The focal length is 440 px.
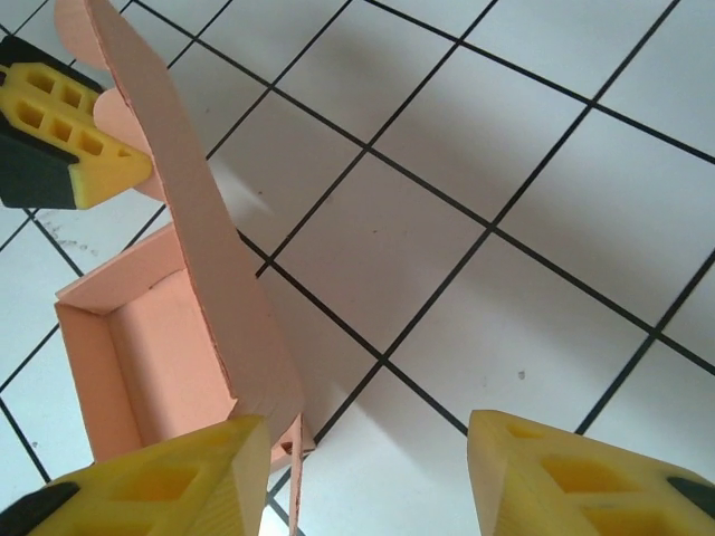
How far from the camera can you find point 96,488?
0.063m

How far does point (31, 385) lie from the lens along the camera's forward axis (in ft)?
1.010

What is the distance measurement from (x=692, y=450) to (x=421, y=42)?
29.1cm

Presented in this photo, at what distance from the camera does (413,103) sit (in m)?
0.299

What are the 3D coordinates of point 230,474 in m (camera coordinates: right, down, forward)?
(-0.020, 0.032, 0.071)

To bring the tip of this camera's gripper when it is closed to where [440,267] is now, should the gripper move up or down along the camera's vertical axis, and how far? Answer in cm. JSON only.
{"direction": "up", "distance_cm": 3.7}

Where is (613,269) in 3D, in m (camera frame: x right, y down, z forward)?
(0.138, -0.002, 0.236)

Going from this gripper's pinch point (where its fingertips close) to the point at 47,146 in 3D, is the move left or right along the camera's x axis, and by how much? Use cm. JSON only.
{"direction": "left", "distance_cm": 13.2}

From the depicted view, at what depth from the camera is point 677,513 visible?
0.055 meters

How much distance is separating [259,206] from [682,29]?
11.29 inches

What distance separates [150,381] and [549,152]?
0.948 feet

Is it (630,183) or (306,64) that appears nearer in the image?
(630,183)

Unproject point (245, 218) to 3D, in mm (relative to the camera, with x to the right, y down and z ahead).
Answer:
(-77, -38, 306)

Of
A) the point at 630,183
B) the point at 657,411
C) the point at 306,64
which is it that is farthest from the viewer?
the point at 306,64

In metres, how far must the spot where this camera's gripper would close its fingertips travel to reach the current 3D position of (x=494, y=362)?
0.162

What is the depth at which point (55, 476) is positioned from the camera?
0.282 metres

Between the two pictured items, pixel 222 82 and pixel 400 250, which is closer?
pixel 400 250

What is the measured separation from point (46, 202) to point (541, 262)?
255mm

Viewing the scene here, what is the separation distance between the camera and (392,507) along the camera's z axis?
0.229 m

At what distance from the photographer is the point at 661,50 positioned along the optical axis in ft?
0.872

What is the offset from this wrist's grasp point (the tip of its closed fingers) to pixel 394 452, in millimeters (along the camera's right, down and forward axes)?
(18, 62, 143)

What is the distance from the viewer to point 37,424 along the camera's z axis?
29.7 cm

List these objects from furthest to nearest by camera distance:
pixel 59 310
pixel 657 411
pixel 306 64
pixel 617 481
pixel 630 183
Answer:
pixel 306 64, pixel 59 310, pixel 630 183, pixel 657 411, pixel 617 481

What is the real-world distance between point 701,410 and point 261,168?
29.1cm

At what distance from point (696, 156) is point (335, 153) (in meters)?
0.213

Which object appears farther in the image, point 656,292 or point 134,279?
point 134,279

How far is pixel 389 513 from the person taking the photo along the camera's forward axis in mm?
228
